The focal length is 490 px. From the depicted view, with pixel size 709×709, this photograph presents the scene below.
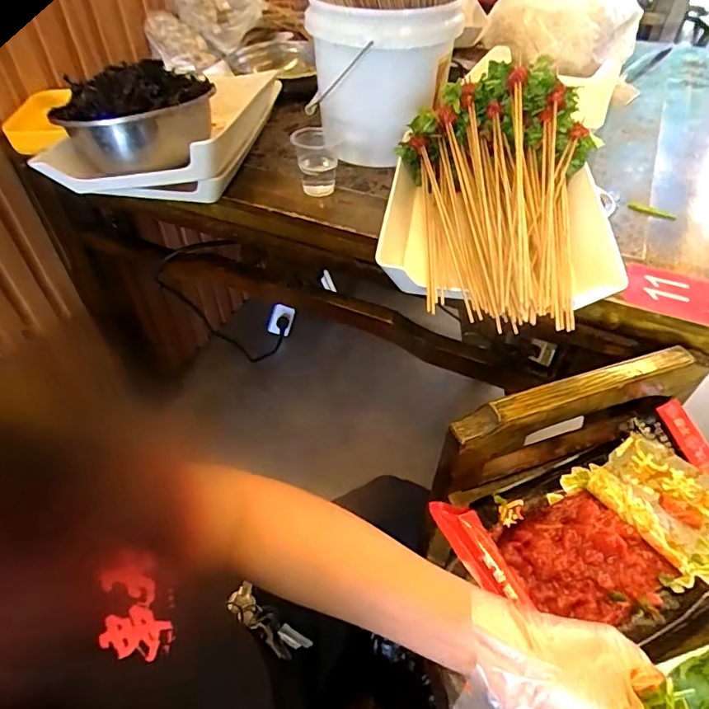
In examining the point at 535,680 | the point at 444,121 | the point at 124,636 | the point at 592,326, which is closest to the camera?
the point at 124,636

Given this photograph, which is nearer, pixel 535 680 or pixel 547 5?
pixel 535 680

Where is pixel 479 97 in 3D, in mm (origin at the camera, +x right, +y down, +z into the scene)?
(151, -311, 597)

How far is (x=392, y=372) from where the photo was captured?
147.3 cm

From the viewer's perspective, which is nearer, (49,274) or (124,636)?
(124,636)

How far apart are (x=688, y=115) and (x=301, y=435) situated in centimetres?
122.6

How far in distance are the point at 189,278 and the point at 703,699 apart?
0.891m

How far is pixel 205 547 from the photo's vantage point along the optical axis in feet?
1.110

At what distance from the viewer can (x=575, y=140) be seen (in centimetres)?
61.2

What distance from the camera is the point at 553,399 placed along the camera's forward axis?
1.468ft

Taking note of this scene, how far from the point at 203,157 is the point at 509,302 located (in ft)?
1.403

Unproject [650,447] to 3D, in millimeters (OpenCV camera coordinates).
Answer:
(299, 94, 499)

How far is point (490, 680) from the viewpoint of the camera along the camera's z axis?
0.292 m

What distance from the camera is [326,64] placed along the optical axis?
0.938 meters

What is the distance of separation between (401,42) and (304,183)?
0.239 metres

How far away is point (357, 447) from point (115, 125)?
40.08 inches

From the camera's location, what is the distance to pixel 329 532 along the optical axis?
34.8 cm

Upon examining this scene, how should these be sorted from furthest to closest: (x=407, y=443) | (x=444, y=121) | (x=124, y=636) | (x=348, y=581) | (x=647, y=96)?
(x=407, y=443)
(x=647, y=96)
(x=444, y=121)
(x=348, y=581)
(x=124, y=636)

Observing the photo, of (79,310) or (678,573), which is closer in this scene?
(678,573)

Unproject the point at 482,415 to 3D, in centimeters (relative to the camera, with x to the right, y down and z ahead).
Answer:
(11.5, 5.5, 44.3)

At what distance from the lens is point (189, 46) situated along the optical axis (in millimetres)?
1556

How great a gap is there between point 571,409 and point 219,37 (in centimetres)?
191.3

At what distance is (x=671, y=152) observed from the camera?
0.805 meters
